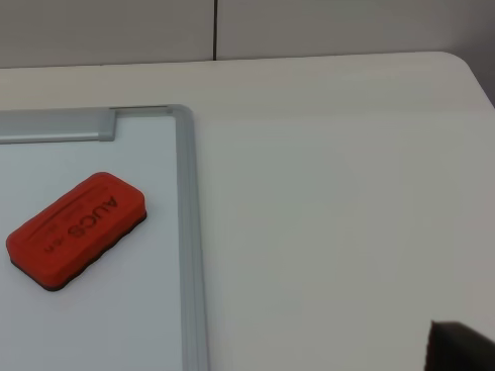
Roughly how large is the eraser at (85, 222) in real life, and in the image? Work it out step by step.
Physical size ≈ 10.5 cm
Opposite edges: (22, 271), (133, 186)
Size in pixels = sqrt((133 - 22)^2 + (271 - 186)^2) = 140 px
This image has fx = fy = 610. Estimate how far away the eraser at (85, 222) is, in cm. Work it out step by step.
Distance = focal length * physical size / size in pixels = 610 * 10.5 / 140 = 45.8 cm
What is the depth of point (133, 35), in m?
0.606
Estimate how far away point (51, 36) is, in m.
0.603
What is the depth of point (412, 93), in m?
0.582
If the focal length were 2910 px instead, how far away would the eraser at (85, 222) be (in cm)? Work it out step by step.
Distance = focal length * physical size / size in pixels = 2910 * 10.5 / 140 = 218.2 cm
